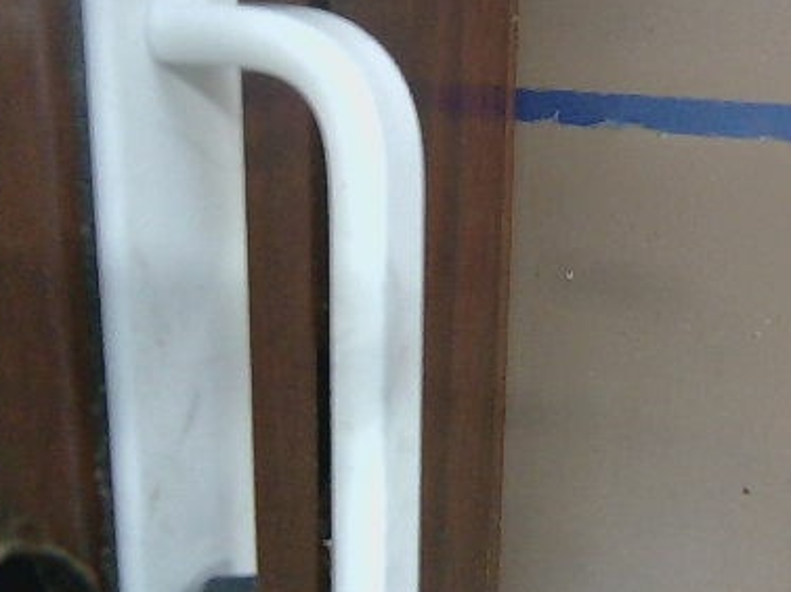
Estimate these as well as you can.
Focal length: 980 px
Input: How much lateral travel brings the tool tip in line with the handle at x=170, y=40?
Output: 48 millimeters to the left
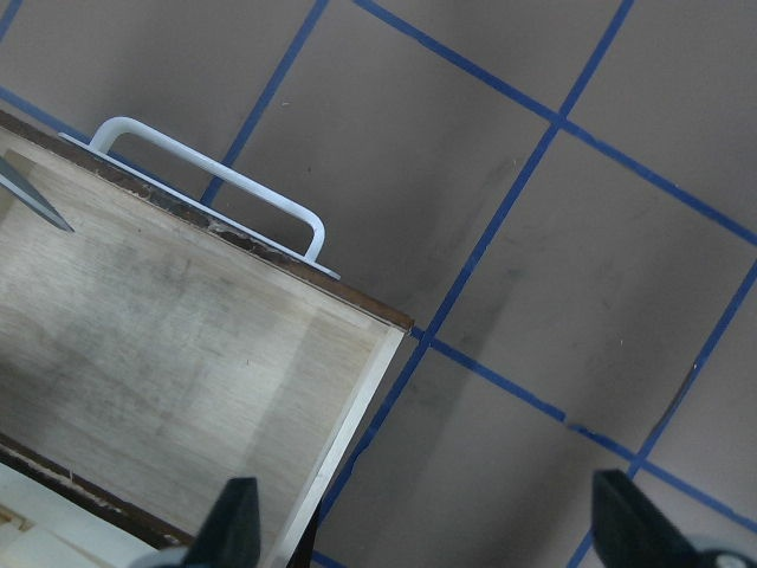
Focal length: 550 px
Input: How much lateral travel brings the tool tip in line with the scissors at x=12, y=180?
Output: 219 millimeters to the left
